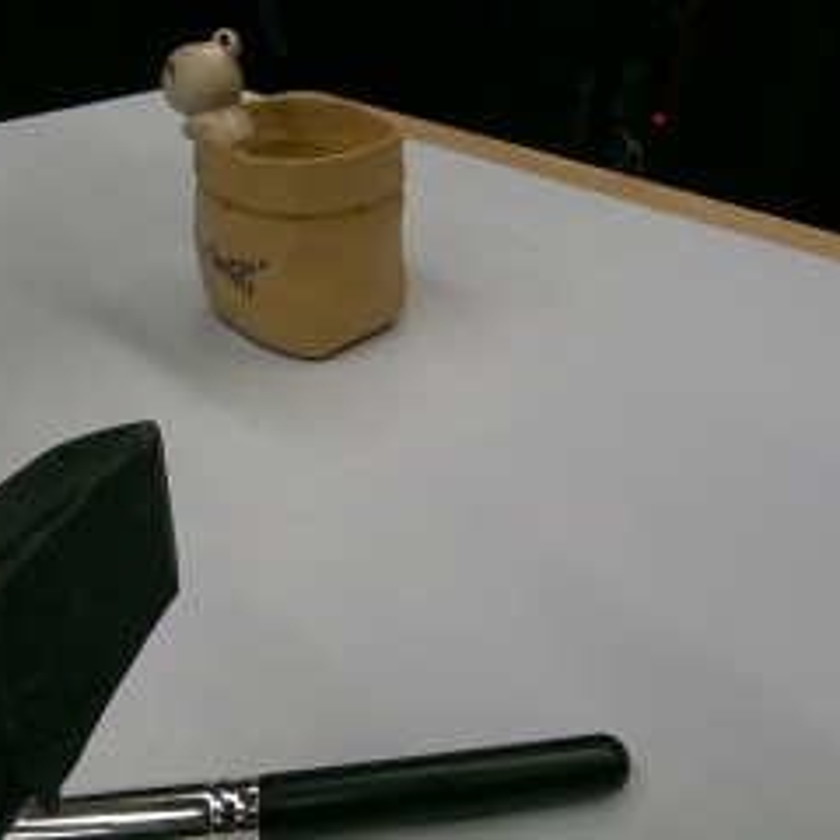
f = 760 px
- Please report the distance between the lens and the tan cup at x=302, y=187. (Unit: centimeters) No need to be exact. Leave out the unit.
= 25
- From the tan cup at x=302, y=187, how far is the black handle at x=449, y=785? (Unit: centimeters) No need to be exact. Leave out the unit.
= 19
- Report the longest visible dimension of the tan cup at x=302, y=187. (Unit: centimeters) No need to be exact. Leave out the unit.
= 10
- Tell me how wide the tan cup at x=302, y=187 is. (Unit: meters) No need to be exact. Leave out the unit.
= 0.07
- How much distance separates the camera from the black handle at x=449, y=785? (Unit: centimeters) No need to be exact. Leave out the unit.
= 15
